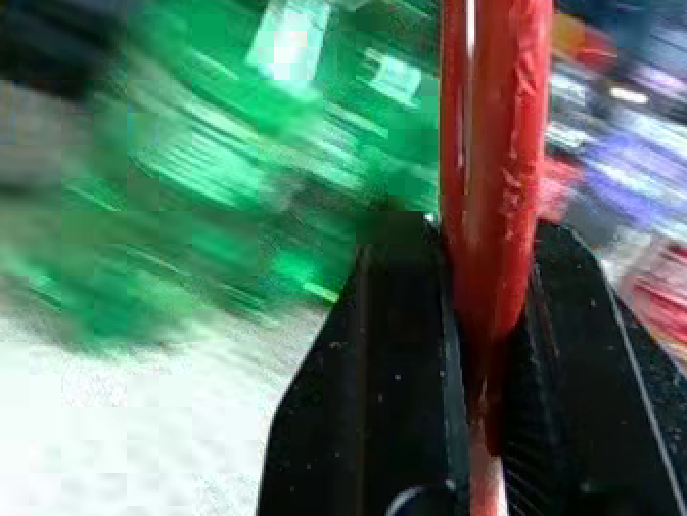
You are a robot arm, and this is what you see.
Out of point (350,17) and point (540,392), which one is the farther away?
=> Point (350,17), by depth.
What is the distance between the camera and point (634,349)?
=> The depth is 0.070 m.
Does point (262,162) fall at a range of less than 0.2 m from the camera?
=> no
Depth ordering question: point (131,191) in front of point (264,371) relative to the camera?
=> yes
